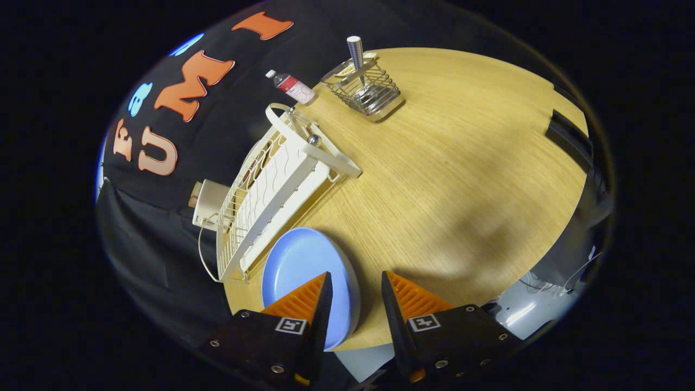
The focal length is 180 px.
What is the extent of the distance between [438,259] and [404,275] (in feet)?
0.123

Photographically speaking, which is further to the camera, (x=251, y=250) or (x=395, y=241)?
(x=251, y=250)

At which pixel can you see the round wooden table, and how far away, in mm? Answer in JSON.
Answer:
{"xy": [461, 179], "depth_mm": 147}

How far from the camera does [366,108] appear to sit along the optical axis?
0.221 meters

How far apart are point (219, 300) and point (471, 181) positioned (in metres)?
1.152

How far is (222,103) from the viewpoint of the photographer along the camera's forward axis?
1.474 ft

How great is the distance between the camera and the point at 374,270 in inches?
6.82

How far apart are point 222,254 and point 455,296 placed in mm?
453

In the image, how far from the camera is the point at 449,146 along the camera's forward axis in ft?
0.533

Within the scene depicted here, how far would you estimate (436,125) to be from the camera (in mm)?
178

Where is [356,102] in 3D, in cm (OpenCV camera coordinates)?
(0.6, -16.5, 21.9)

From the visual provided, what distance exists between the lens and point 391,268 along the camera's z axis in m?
0.163

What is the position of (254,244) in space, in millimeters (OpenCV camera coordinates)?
(-215, 105, 343)

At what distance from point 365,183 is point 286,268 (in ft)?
0.615

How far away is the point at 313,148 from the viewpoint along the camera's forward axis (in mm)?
170

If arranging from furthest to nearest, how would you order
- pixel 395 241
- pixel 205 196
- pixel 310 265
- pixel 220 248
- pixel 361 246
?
pixel 205 196, pixel 220 248, pixel 310 265, pixel 361 246, pixel 395 241

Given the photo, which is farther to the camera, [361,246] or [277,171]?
[277,171]

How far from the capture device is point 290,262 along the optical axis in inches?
9.61
